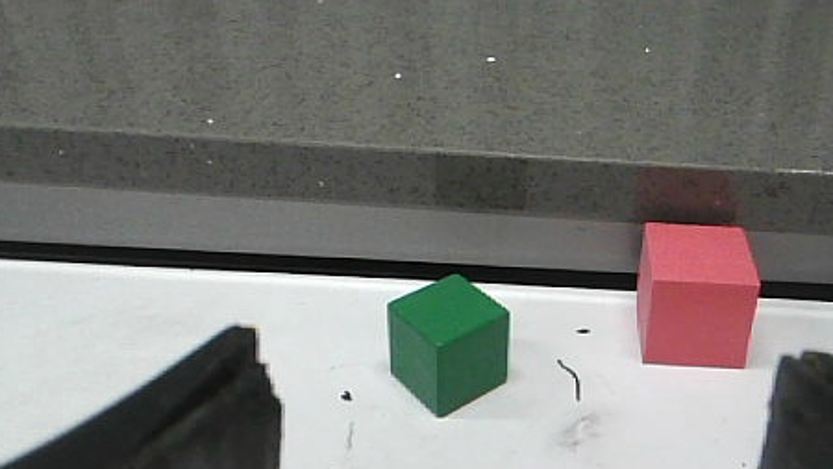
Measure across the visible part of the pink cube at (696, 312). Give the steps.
Physical span ≈ 8.0 cm
Endpoints: (694, 363), (702, 226)
Span in the image = √((702 - 694)² + (363 - 226)²) = 137 px
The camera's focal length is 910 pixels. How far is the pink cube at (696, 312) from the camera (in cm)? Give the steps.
Depth = focal length · physical span / span in the image = 910 · 8.0 / 137 = 53.1 cm
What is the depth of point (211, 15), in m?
0.72
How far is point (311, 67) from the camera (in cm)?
64.4
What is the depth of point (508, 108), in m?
0.60
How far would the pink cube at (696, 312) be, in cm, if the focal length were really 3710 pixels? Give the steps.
Depth = focal length · physical span / span in the image = 3710 · 8.0 / 137 = 216.6 cm
